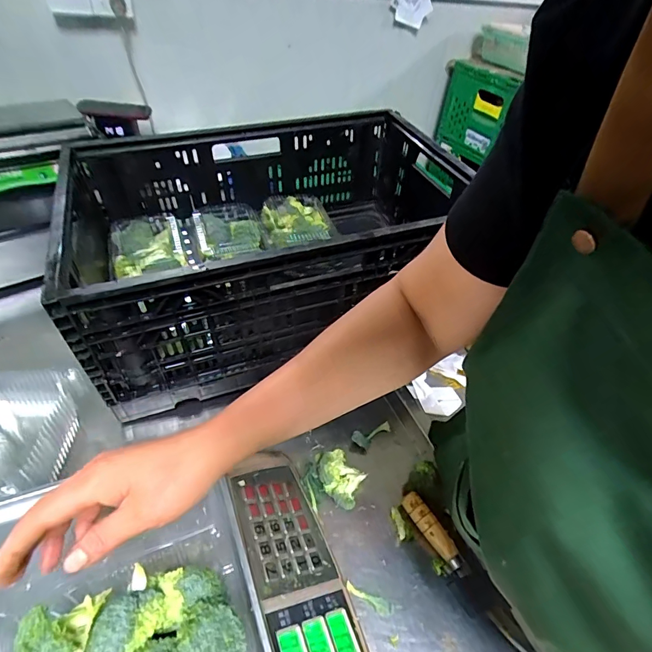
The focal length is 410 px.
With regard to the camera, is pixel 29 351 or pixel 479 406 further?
pixel 29 351

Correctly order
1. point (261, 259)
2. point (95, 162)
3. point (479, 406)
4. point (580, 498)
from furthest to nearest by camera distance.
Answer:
point (95, 162), point (261, 259), point (479, 406), point (580, 498)

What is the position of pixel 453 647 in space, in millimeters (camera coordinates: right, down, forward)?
(135, 342, 437)

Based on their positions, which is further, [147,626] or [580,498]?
[147,626]

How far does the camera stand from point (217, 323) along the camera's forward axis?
533 millimetres

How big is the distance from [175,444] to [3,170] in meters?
0.743

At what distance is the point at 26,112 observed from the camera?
1021 millimetres

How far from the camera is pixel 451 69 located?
4.599 feet

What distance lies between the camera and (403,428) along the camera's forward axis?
2.011ft

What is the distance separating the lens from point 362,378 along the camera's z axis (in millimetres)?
353

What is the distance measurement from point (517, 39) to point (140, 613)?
1617 mm

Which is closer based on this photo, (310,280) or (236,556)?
(236,556)

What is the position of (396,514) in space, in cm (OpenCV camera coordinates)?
(9.0, 24.1, 52.2)

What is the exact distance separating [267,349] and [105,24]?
35.28 inches

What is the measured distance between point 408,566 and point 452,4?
59.89 inches

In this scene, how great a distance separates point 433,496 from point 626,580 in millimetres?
371

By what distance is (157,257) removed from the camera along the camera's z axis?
0.691 metres

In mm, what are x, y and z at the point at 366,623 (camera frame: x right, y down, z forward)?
(43, 318, 438)

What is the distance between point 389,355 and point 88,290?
314 millimetres

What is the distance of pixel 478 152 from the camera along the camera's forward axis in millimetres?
1386

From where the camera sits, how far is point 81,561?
27.0 centimetres

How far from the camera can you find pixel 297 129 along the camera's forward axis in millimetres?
774

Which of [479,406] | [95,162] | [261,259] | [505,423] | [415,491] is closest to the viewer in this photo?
[505,423]
